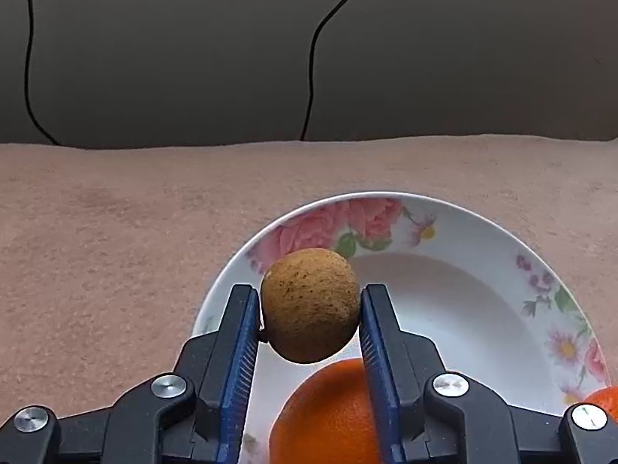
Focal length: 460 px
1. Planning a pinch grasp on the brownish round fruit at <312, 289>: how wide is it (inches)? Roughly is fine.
Roughly 1 inch
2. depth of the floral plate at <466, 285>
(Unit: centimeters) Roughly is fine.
Roughly 20 centimeters
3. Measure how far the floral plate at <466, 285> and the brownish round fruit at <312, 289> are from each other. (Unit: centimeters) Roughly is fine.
Roughly 12 centimeters
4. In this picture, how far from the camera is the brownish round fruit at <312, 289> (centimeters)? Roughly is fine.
Roughly 11 centimeters
